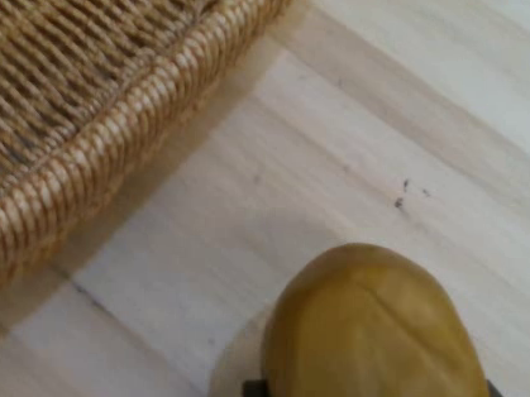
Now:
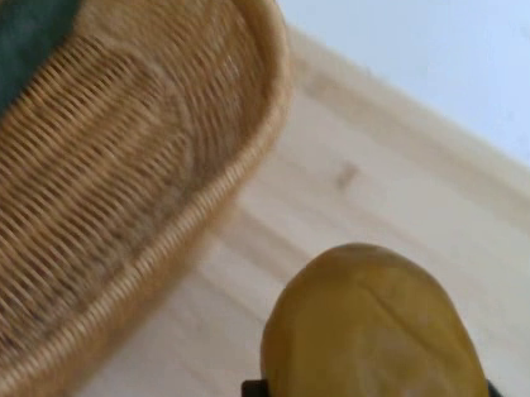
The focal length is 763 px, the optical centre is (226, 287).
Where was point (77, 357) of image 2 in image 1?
[73, 209]
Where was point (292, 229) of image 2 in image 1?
[393, 39]
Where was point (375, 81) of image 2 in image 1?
out of view
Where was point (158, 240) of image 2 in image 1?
[207, 15]
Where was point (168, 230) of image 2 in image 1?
out of view
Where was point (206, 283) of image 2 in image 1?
[267, 115]
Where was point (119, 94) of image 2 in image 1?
out of view
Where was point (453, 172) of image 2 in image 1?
out of view
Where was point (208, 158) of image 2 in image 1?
out of view
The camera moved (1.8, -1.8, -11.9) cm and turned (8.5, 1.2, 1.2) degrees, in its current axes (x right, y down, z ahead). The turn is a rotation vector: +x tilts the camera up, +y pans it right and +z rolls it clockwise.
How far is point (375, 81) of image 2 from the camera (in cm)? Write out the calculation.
Same point in image 1: out of view, so can't triangulate
Estimated depth ≈ 48.6 cm
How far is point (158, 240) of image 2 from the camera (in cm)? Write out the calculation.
Same point in image 1: (207, 15)
Lens distortion: small
With the camera's turn undone = (207, 15) rotated by (-8.5, -1.2, -1.2) degrees = (188, 137)
Shift in y = 137 − 240 = -103 px
Pixels from centre = 137 − 287 = -150 px
Depth = (focal length × move down − pixels from centre × move ahead) ÷ shift = (763 × (-1.8) − (-150) × (-11.9)) ÷ (-103) = (-1373.4 − 1785) ÷ (-103) = -3158.4 ÷ (-103) = 30.7 cm
